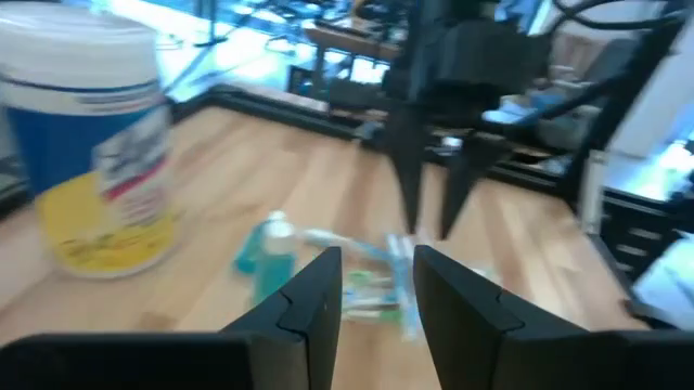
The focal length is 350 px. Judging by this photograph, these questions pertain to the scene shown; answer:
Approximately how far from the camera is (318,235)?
42.7cm

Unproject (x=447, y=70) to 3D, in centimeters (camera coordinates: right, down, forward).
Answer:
(6.0, -7.8, 21.5)

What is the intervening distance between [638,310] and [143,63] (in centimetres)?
58.6

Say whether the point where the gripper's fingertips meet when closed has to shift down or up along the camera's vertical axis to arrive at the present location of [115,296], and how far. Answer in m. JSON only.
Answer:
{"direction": "down", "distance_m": 0.068}

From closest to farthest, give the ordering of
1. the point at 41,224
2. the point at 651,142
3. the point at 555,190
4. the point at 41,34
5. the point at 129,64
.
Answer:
the point at 41,34 → the point at 129,64 → the point at 41,224 → the point at 555,190 → the point at 651,142

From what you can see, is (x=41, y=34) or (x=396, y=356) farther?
(x=396, y=356)

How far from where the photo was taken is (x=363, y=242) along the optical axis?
442 millimetres

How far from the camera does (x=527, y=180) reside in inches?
26.57

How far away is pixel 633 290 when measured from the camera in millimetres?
472

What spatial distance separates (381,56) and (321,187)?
58.65 inches

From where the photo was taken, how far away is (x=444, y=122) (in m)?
0.251

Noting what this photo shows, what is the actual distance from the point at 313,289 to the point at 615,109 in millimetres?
699

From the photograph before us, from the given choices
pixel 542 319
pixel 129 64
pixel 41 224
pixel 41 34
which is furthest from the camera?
pixel 41 224

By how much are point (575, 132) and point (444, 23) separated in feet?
0.399

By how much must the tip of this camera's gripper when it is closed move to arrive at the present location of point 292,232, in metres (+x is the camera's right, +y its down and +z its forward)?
(-0.058, 0.010, 0.185)

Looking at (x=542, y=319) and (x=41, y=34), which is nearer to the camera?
(x=542, y=319)

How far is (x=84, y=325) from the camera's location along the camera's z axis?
11.07 inches

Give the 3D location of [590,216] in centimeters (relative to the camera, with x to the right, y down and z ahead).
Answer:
(41.5, 3.1, 59.9)

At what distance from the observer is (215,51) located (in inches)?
140.89

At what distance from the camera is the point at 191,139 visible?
1.895ft

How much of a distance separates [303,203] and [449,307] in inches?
16.53

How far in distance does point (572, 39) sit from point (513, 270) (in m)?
3.805

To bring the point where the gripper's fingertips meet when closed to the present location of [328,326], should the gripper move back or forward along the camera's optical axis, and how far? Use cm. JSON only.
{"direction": "back", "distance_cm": 3.3}

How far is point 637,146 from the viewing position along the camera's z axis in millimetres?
3589

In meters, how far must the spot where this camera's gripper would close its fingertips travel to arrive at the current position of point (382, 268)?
0.306

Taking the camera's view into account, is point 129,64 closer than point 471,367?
No

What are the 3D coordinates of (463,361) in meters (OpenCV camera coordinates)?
(0.024, 0.034, 0.072)
